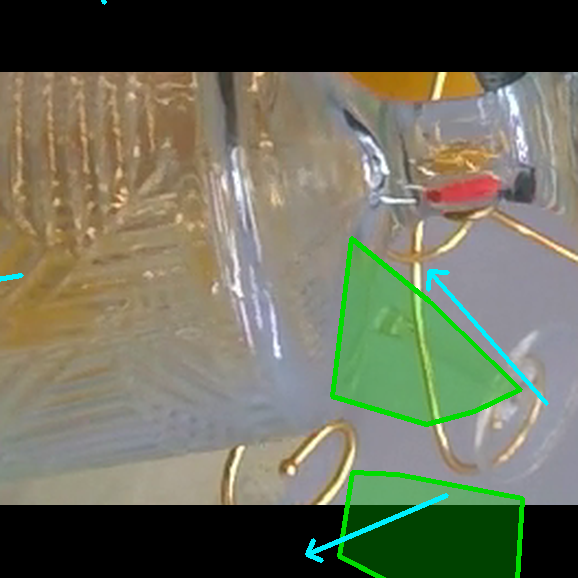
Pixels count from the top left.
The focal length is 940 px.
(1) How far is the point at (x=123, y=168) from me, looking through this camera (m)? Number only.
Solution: 0.097
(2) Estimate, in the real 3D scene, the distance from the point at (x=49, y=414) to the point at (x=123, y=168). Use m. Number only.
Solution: 0.028
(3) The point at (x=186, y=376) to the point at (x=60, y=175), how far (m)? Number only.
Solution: 0.024
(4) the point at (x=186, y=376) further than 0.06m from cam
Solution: Yes.
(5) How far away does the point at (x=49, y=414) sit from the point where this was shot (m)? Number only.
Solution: 0.108
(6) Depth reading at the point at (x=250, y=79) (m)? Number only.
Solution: 0.100
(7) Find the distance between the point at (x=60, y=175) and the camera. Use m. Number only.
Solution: 0.099
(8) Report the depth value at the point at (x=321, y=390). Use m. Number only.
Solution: 0.109
